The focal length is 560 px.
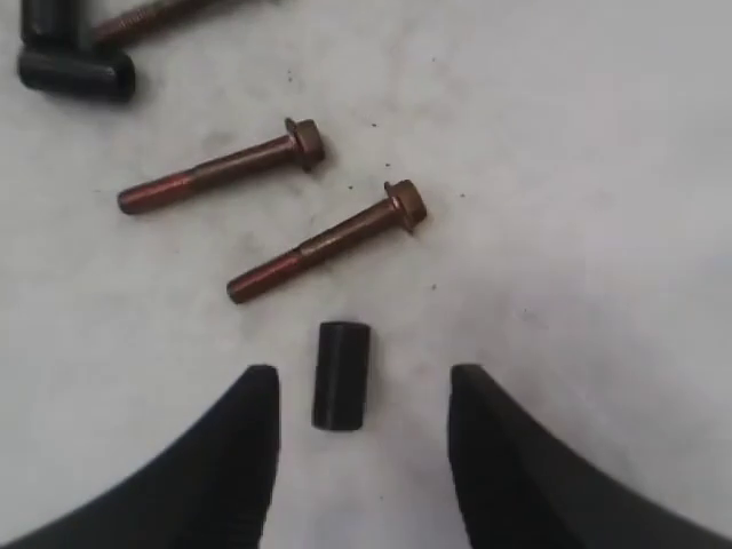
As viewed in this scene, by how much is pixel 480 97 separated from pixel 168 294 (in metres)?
0.136

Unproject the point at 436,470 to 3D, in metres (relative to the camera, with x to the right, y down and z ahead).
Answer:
(0.026, 0.079, 0.202)

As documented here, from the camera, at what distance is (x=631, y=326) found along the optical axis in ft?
0.675

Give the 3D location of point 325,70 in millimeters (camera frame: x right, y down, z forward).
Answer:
(-15, -67, 211)

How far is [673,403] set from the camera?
204 millimetres

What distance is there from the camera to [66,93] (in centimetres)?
19.8

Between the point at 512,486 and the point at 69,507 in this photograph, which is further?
the point at 69,507

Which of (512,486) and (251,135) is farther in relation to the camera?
(251,135)

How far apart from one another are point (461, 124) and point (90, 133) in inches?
5.39

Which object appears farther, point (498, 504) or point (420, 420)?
point (420, 420)

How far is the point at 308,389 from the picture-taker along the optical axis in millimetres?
203

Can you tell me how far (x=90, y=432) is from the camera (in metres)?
0.202

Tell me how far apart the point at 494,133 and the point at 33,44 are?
167mm

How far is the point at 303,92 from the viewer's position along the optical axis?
0.210 meters

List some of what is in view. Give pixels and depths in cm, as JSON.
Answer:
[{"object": "lone black sleeve", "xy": [341, 375], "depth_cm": 18.9}]

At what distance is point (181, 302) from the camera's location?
204mm

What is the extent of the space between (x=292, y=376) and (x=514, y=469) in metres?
0.134

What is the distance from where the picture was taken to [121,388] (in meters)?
0.203
